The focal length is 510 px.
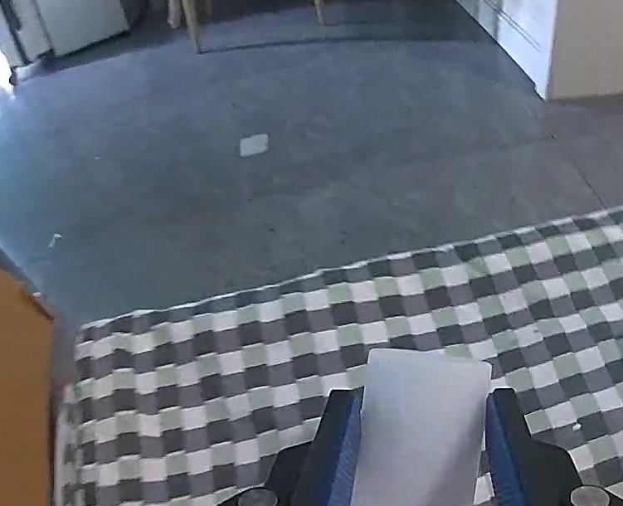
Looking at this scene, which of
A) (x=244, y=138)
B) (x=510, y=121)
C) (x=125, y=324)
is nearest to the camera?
(x=125, y=324)

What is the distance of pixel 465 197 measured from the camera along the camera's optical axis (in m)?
0.976

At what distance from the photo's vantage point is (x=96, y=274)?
1056 millimetres

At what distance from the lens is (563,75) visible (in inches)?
43.57

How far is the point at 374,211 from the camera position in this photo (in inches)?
39.32

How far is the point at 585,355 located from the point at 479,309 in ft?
0.159

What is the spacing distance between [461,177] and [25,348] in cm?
94.1

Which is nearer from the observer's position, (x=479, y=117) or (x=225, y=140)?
(x=479, y=117)

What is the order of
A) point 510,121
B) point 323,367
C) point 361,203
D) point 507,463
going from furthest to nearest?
point 510,121 > point 361,203 > point 323,367 > point 507,463

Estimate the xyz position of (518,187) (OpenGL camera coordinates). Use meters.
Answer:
(0.414, 0.137, -0.968)

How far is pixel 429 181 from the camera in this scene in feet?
3.375

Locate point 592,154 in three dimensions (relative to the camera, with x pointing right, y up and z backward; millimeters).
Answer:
(615, 228, -999)

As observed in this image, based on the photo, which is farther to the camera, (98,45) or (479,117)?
(98,45)

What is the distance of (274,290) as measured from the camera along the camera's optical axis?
22.4 cm

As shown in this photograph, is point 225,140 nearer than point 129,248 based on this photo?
No

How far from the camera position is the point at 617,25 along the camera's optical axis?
0.989 m

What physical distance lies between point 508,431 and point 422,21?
68.36 inches

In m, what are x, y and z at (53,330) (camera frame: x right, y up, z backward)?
(-0.137, -0.038, -0.242)

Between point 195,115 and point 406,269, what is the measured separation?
129.2 cm

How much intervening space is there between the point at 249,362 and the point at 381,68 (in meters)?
1.328

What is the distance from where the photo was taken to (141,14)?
2177 millimetres

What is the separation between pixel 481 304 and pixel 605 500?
0.477ft

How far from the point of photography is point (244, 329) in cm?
21.3
